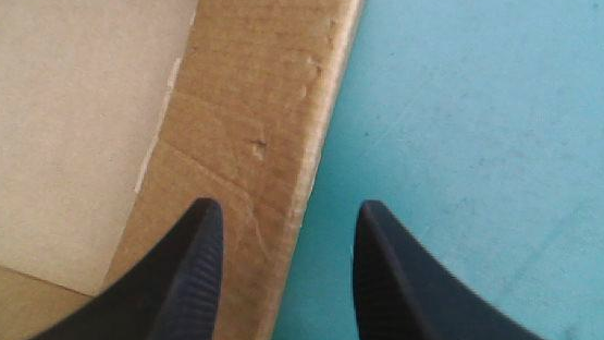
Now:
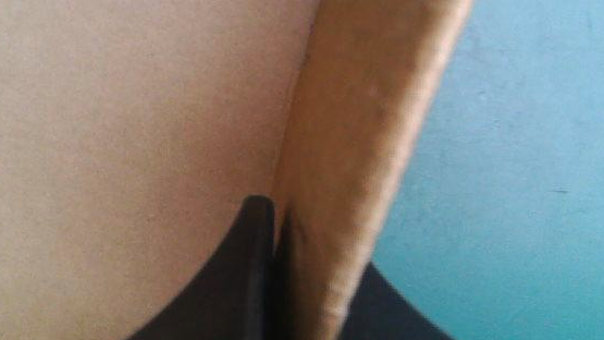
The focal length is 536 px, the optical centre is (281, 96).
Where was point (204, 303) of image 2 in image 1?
on the gripper
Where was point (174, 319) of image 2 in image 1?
on the gripper
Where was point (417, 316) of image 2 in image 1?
on the gripper
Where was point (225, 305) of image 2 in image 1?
on the gripper
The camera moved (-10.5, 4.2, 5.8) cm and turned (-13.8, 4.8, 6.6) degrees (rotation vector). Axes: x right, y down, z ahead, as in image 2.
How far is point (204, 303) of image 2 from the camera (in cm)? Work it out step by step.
Same point in image 1: it moves with the camera, so can't triangulate
Estimated depth ≈ 7.8 cm
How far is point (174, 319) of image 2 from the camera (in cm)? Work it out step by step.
Same point in image 1: it moves with the camera, so can't triangulate
Estimated depth ≈ 7.3 cm
